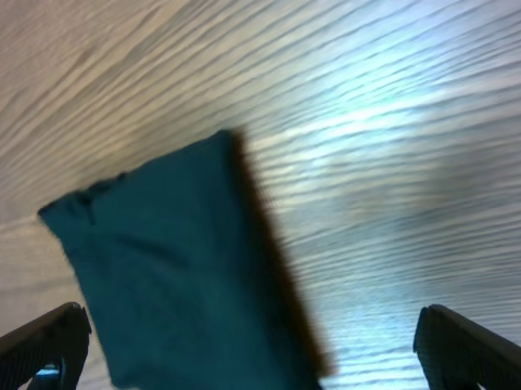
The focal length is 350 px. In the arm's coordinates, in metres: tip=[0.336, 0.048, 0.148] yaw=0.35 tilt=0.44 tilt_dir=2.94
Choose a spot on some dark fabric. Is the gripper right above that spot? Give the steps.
Dark fabric: at (157, 231)
Where the gripper would land: (339, 201)
Error right in the picture ~ -0.122 m
Error up in the picture ~ -0.026 m
Picture right, in the arm's axes = (cos(yaw), sin(yaw)) = (cos(0.35), sin(0.35)) = (0.939, 0.343)
Picture up, in the arm's axes = (-sin(yaw), cos(yaw)) = (-0.343, 0.939)
Move = error right * picture right + error up * picture up = -0.122 * (0.939, 0.343) + (-0.026) * (-0.343, 0.939) = (-0.106, -0.066) m
Target = tip + move = (0.336, 0.048) + (-0.106, -0.066) = (0.230, -0.018) m
Length of the move = sqrt((-0.106)**2 + (-0.066)**2) = 0.125 m
Lined up (within 0.02 m)? 0.125 >= 0.02, so no
